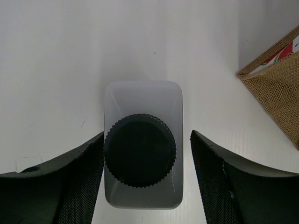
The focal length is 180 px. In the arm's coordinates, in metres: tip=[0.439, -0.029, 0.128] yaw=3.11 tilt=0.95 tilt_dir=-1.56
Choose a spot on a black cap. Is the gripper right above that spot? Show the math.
Black cap: pixel (140, 150)
Where the gripper would land: (148, 135)
Gap right in the picture: about 0.001 m
Gap up in the picture: about -0.005 m
Picture right, in the arm's axes = (cos(yaw), sin(yaw)) = (cos(3.11), sin(3.11)) = (-1.000, 0.032)
Picture up, in the arm's axes = (-sin(yaw), cos(yaw)) = (-0.032, -1.000)
Move = gap right * picture right + gap up * picture up = 0.001 * (-1.000, 0.032) + (-0.005) * (-0.032, -1.000) = (-0.001, 0.005) m
Target = tip + move = (0.439, -0.029) + (-0.001, 0.005) = (0.438, -0.024) m
Distance to move = sqrt((-0.001)^2 + 0.005^2) = 0.005 m
Lined up (within 0.02 m)? 0.005 < 0.02, so yes
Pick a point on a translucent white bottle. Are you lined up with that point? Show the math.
Translucent white bottle: pixel (143, 95)
Where the gripper would land: (148, 135)
Gap right in the picture: about 0.000 m
Gap up in the picture: about 0.026 m
Picture right, in the arm's axes = (cos(yaw), sin(yaw)) = (cos(3.11), sin(3.11)) = (-1.000, 0.032)
Picture up, in the arm's axes = (-sin(yaw), cos(yaw)) = (-0.032, -1.000)
Move = gap right * picture right + gap up * picture up = 0.000 * (-1.000, 0.032) + 0.026 * (-0.032, -1.000) = (-0.001, -0.026) m
Target = tip + move = (0.439, -0.029) + (-0.001, -0.026) = (0.438, -0.055) m
Distance to move = sqrt((-0.001)^2 + (-0.026)^2) = 0.026 m
Lined up (within 0.02 m)? 0.026 >= 0.02, so no
